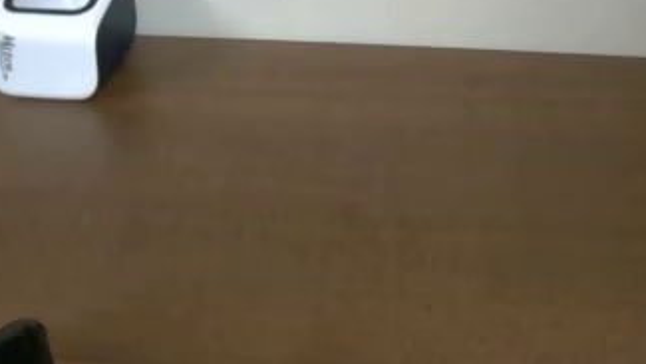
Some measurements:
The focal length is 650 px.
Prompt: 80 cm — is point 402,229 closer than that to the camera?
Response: yes

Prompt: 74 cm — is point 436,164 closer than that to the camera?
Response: yes

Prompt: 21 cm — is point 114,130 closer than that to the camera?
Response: no

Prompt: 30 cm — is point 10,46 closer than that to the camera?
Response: no

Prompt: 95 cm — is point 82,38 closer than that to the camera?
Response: yes

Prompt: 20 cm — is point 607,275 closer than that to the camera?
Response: no

